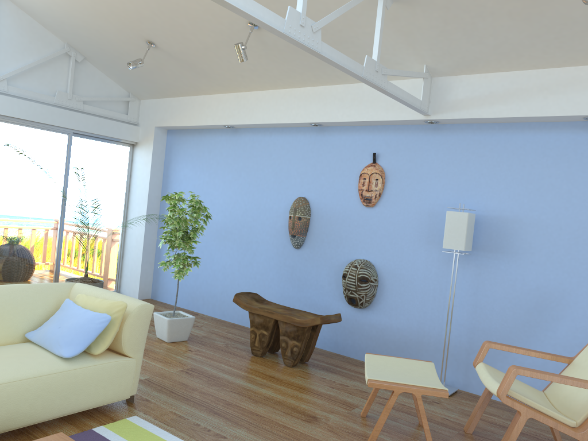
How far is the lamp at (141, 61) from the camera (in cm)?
516.1
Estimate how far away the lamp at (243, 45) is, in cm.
434.6
